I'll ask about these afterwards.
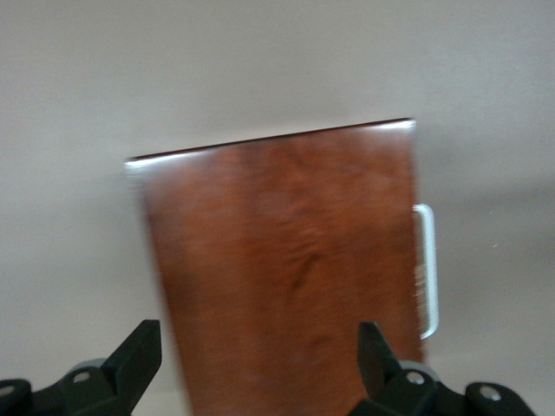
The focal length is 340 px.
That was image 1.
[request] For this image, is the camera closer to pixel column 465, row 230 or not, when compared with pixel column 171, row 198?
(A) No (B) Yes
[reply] (A) No
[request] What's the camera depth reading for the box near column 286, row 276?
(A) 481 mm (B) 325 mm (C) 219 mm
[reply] (B) 325 mm
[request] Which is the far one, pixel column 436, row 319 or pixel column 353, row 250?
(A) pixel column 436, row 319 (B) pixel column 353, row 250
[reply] (A) pixel column 436, row 319
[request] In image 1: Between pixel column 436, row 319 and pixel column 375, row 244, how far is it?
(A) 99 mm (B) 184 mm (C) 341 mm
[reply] (C) 341 mm
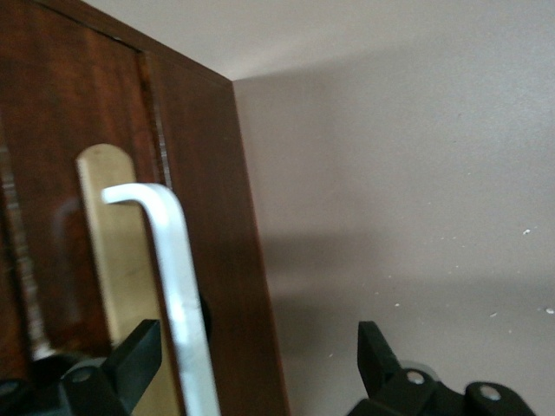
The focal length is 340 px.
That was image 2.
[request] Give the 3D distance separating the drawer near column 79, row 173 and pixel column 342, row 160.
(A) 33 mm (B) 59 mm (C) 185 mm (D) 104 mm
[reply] (C) 185 mm
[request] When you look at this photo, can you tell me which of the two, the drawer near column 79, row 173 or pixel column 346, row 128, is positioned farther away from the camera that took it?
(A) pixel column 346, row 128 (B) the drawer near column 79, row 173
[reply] (A) pixel column 346, row 128
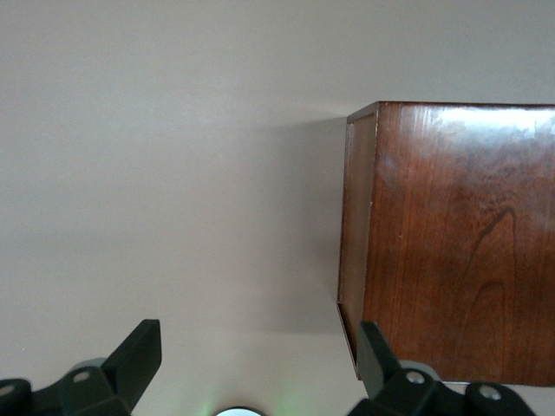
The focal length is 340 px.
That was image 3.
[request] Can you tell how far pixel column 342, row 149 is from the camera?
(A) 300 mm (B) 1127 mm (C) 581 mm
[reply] (C) 581 mm
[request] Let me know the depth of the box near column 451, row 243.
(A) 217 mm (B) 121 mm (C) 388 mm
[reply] (C) 388 mm
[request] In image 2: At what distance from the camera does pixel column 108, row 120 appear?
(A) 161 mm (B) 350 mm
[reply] (A) 161 mm
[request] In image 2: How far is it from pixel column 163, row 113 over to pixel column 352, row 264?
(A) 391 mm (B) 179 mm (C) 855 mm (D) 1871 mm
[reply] (B) 179 mm
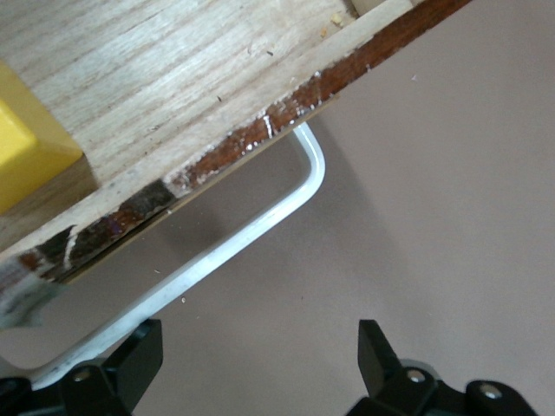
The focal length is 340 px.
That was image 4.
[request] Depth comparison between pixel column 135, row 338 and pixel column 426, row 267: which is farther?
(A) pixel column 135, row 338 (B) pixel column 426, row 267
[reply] (B) pixel column 426, row 267
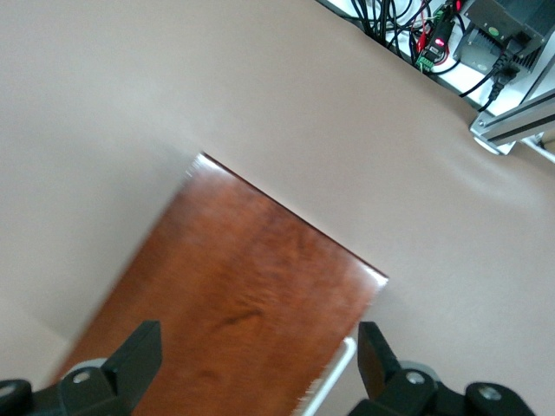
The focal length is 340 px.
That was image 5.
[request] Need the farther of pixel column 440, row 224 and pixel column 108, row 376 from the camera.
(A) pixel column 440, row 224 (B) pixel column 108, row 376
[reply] (A) pixel column 440, row 224
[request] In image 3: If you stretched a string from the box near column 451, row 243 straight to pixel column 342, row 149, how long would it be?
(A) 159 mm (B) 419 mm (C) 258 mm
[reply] (C) 258 mm
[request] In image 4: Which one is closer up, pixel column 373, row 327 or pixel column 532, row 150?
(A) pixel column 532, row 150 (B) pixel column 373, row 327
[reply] (B) pixel column 373, row 327
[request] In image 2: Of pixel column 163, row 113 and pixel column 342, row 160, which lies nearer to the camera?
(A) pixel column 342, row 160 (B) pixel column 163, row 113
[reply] (B) pixel column 163, row 113
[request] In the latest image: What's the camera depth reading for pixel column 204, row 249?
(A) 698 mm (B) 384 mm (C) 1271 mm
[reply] (B) 384 mm
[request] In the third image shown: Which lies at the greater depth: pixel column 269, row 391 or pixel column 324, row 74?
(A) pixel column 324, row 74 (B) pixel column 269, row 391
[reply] (B) pixel column 269, row 391
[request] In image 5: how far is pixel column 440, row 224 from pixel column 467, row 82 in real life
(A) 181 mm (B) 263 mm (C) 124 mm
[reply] (B) 263 mm
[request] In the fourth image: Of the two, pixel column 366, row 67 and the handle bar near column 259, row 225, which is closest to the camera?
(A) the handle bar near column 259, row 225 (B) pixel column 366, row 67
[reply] (B) pixel column 366, row 67
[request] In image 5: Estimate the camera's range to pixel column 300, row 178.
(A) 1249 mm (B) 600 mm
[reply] (B) 600 mm
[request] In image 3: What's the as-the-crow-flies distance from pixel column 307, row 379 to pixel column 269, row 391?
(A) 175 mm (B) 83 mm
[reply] (B) 83 mm
